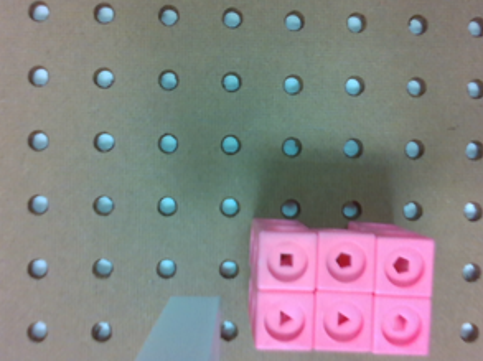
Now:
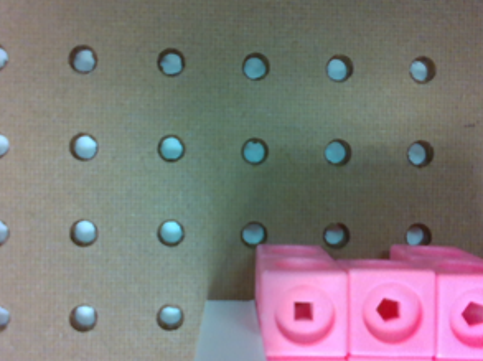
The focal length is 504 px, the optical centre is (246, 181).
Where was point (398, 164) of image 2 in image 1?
[398, 157]
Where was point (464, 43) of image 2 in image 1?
[447, 67]
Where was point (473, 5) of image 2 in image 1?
[454, 39]
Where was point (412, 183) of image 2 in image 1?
[409, 171]
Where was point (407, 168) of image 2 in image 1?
[405, 160]
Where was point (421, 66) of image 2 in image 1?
[415, 84]
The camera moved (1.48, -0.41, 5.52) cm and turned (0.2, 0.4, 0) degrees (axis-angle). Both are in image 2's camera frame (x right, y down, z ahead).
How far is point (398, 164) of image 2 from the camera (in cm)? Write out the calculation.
Same point in image 1: (398, 157)
Lens distortion: small
Corrected for the turn = (398, 157) rotated by (-0.2, -0.4, 0) degrees = (394, 159)
Disparity in y = 159 - 164 = -5 px, too small to triangulate
Depth by eye ≈ 15.6 cm
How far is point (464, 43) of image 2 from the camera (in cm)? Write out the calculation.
Same point in image 1: (447, 67)
Lens distortion: small
Corrected for the turn = (447, 67) rotated by (-0.2, -0.4, 0) degrees = (443, 69)
Disparity in y = 69 - 43 = 26 px
Pixels from centre = 69 - 181 = -112 px
Depth = (focal length * move down - pixels from centre * move ahead) / disparity = (504 * (-0.41) - (-112) * 5.52) / 26 = (-206.64 - (-618.24)) / 26 = 411.6 / 26 = 15.8 cm
